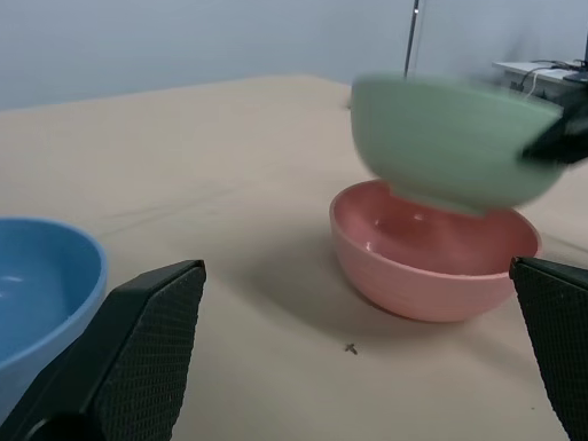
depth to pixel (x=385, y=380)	23.9 centimeters
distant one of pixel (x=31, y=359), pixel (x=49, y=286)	Pixel (x=49, y=286)
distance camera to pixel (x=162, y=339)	7.6 centimeters
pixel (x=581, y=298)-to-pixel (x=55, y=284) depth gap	19.9 centimeters
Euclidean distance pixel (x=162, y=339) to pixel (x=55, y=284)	23.0 centimeters
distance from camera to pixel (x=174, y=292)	8.4 centimeters
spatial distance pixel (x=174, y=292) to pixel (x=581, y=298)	7.1 centimeters
